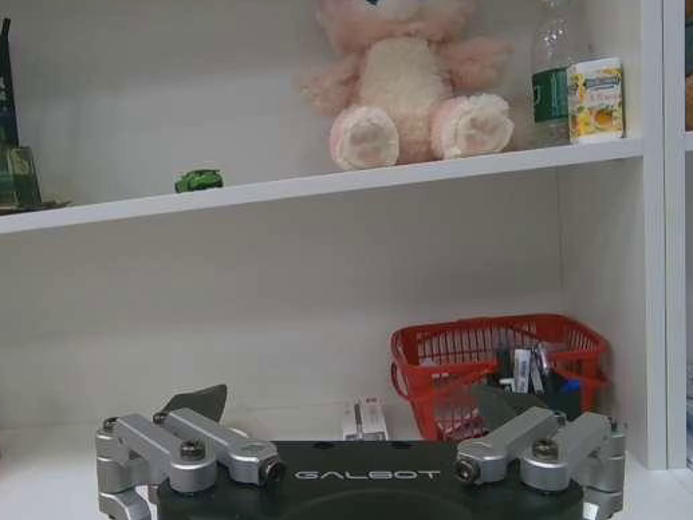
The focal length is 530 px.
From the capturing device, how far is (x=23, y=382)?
2.743 feet

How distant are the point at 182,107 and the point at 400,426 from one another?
21.53 inches

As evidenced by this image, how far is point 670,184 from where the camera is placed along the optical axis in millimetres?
516

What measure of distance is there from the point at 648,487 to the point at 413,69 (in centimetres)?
50.7

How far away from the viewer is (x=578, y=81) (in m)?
0.540

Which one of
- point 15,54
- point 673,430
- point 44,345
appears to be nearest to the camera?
point 673,430

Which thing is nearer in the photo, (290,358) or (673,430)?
(673,430)

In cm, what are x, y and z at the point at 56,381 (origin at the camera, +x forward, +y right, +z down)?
(83.3, -47.4, 19.9)

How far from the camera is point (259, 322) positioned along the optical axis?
2.629ft

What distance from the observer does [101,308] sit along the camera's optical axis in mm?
810

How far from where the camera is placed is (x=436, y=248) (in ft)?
2.538

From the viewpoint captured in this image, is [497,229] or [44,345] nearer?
[497,229]

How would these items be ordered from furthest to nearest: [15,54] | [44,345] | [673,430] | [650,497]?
[44,345]
[15,54]
[673,430]
[650,497]

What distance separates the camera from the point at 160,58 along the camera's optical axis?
74.7 centimetres

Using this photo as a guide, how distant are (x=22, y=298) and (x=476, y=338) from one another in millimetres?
712

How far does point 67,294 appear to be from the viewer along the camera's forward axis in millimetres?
809

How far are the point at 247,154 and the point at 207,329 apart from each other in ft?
0.897

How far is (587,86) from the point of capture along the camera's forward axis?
0.536 metres

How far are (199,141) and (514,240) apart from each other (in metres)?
0.478

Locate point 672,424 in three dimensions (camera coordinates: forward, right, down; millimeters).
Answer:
(552, 337, 171)

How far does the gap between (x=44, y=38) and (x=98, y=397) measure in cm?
55.5

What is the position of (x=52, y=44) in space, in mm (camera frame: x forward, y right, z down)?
(751, -428, -314)

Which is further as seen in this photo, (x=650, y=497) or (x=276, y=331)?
(x=276, y=331)
